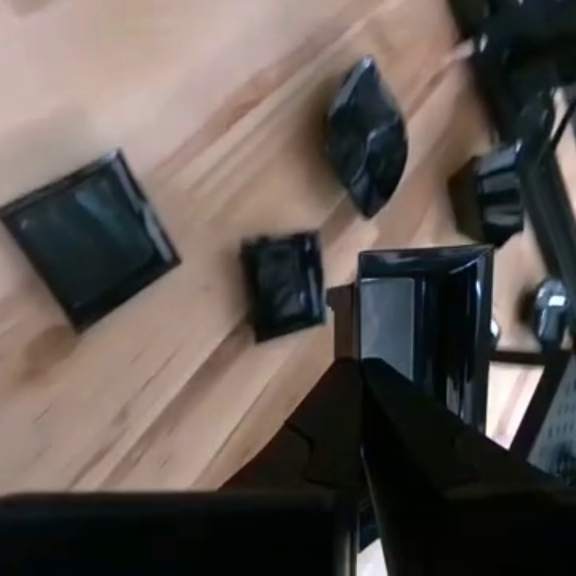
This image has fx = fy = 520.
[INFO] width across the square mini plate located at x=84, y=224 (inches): 2.3
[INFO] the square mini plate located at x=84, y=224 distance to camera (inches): 9.2
